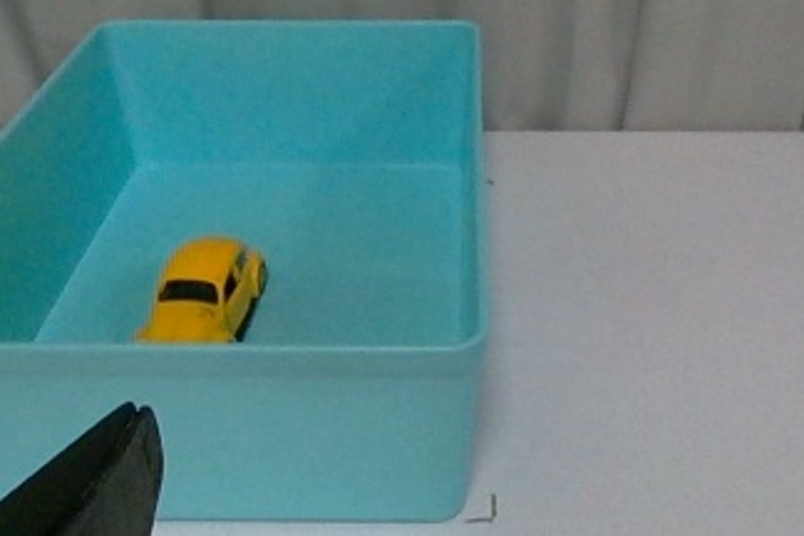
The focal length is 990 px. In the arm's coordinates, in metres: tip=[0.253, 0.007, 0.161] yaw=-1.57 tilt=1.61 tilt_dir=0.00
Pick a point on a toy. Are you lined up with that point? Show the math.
Toy: at (214, 276)
Spot straight below the gripper: below the picture
Gap right in the picture ≈ -0.117 m
Gap up in the picture ≈ 0.323 m
Picture right, in the arm's axes = (cos(yaw), sin(yaw)) = (cos(-1.57), sin(-1.57)) = (0.001, -1.000)
Picture up, in the arm's axes = (-sin(yaw), cos(yaw)) = (1.000, 0.001)
Move = gap right × picture right + gap up × picture up = -0.117 × (0.001, -1.000) + 0.323 × (1.000, 0.001) = (0.323, 0.117) m
New position = tip + move = (0.253, 0.007) + (0.323, 0.117) = (0.576, 0.124) m
Distance to move = √(0.323² + 0.117²) = 0.344 m
Lined up (within 0.02 m)? 0.344 ≥ 0.02, so no
